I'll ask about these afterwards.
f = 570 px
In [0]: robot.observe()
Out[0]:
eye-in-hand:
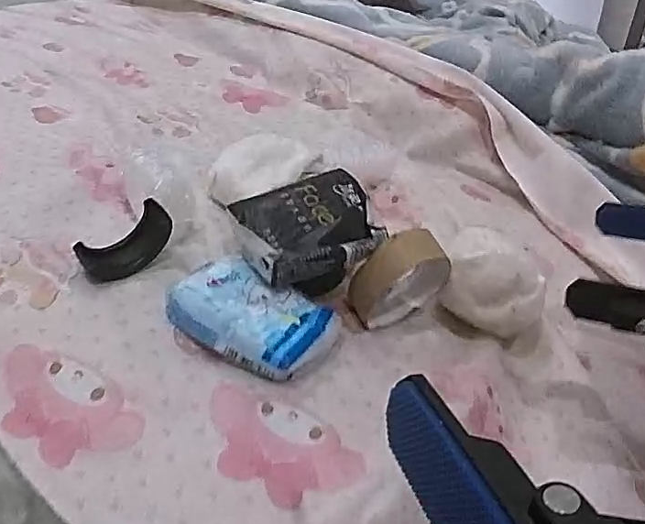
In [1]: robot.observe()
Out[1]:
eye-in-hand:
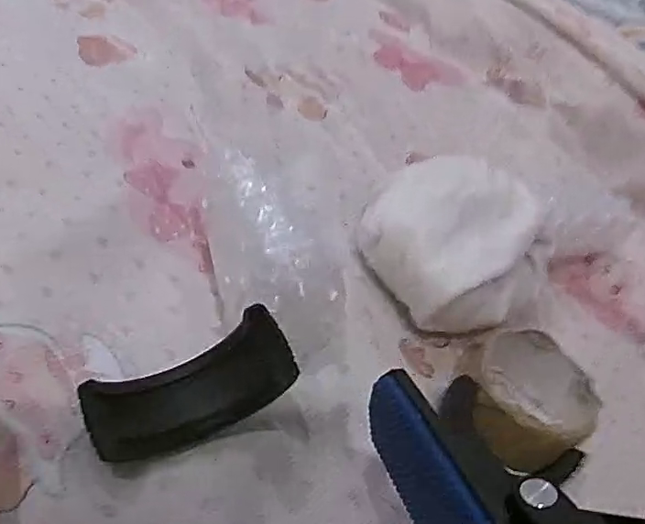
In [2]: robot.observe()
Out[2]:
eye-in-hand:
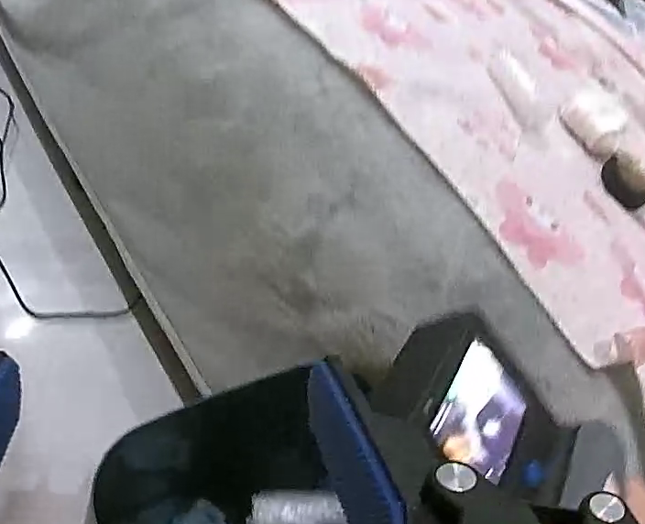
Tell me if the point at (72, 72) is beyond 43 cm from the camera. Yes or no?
yes

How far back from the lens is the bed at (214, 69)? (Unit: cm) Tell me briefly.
It's 43.5 cm away.

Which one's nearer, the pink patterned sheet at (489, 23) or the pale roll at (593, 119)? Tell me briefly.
The pale roll, it seems.

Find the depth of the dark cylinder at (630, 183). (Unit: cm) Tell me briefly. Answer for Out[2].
Somewhere near 40.7 cm.

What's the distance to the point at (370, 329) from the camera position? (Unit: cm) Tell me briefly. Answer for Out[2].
37.2 cm from the camera.

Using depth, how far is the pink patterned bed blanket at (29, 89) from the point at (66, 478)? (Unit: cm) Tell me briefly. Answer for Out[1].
Close to 16.9 cm.

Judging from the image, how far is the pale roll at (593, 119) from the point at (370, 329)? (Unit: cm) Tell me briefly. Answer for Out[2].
Straight line: 27.1 cm.

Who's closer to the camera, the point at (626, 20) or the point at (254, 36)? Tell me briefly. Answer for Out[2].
Should be the point at (254, 36).

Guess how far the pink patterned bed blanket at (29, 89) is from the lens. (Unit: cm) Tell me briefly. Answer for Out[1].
20.8 cm.

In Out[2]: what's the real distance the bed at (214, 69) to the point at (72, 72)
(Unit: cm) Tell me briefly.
It's about 27.2 cm.

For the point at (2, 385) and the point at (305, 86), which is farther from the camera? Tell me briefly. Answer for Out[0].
The point at (305, 86) is the farther one.

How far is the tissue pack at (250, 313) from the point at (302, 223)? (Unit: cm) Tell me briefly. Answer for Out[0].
Estimated: 5.5 cm.

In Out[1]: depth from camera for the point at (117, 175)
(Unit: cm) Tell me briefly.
Close to 19.0 cm.

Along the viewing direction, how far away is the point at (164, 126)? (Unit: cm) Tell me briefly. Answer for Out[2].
The camera is 48.7 cm from the point at (164, 126).

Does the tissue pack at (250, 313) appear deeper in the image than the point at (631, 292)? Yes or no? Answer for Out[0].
yes

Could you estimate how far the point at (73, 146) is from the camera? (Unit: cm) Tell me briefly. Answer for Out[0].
It's roughly 35.8 cm from the lens.

